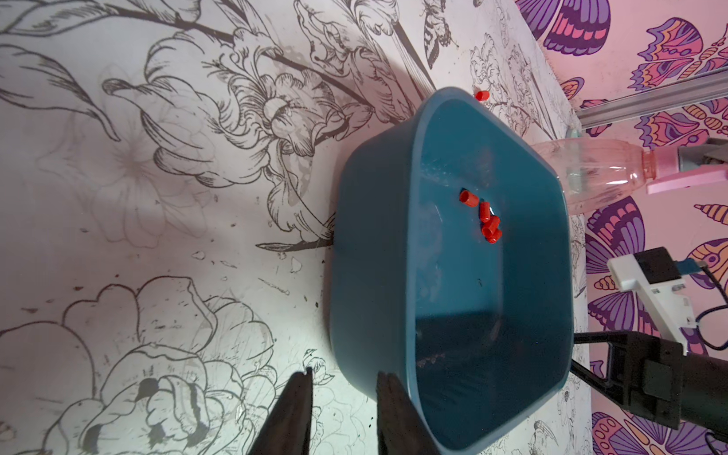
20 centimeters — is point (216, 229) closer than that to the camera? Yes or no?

yes

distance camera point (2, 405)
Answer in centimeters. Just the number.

8.3

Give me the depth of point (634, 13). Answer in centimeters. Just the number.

46.9

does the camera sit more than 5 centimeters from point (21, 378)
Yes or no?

yes

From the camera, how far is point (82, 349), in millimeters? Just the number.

96

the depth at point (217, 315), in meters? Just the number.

0.128

